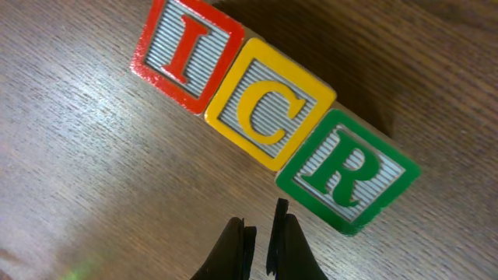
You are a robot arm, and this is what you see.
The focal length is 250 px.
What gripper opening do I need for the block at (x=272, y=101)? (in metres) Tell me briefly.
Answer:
Best guess: 0.029 m.
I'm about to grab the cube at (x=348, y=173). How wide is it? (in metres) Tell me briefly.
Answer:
Close to 0.030 m.
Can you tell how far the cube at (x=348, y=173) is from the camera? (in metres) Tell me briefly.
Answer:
Its depth is about 0.072 m.
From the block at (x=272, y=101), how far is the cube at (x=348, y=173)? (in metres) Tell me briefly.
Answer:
Just about 0.030 m.
